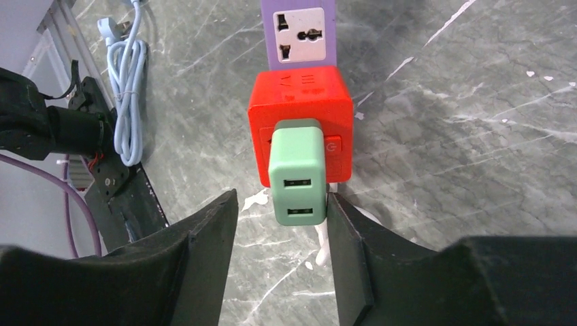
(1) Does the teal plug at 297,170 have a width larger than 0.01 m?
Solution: Yes.
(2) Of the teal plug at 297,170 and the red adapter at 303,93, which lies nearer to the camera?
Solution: The teal plug.
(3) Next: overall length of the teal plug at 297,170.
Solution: 0.056 m.
